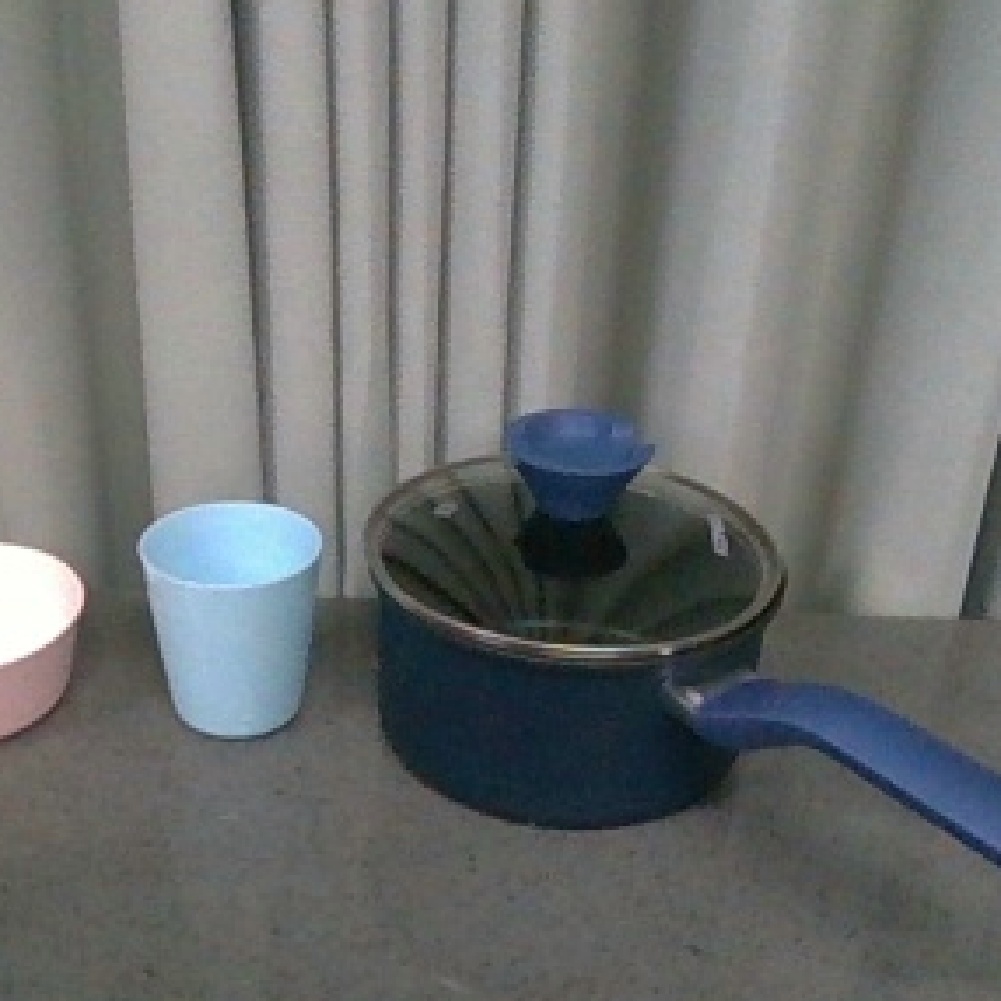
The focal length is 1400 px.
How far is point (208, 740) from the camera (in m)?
0.613
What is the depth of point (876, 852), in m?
0.547
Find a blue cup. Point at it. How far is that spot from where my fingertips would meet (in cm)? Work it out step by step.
Where the fingertips would meet: at (478, 932), depth ≈ 10.0 cm
Blue cup: at (239, 603), depth ≈ 57.0 cm
Ahead = object depth − fingertip depth = 57.0 − 10.0 = 47.0 cm
Right of the fingertips ≈ -6.1 cm
Down from the fingertips ≈ -2.9 cm
Distance = √(ahead² + right² + down²) = √(47.0² + (-6.1)² + (-2.9)²) = 47.5 cm
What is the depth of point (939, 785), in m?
0.416
